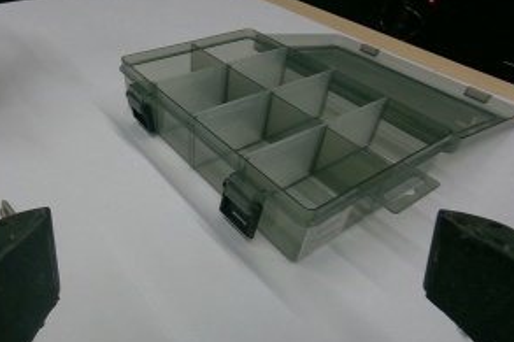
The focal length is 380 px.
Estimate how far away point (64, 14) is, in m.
0.46
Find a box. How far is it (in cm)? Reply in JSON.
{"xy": [311, 123], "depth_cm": 23.7}
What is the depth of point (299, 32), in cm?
45.5
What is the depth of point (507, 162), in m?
0.28
